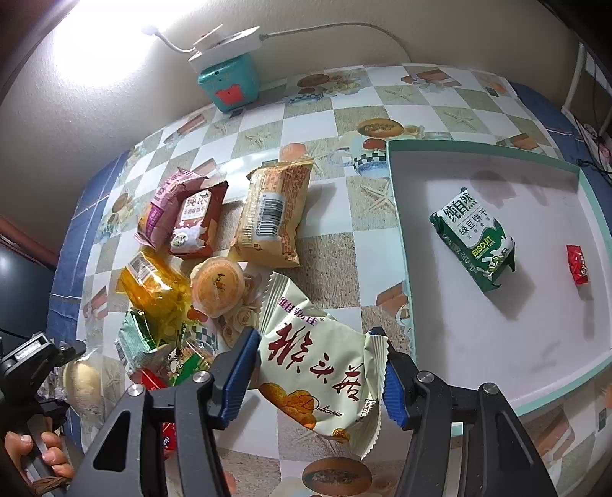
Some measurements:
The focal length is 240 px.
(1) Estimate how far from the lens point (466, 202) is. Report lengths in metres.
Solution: Maybe 0.15 m.
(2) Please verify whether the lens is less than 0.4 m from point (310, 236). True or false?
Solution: True.
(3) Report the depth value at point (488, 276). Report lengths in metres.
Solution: Its depth is about 0.13 m.
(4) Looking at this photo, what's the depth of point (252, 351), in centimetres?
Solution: 10 cm, roughly.
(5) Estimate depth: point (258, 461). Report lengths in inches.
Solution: The camera is 6 in from point (258, 461).
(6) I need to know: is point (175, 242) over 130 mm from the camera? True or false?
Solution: True.
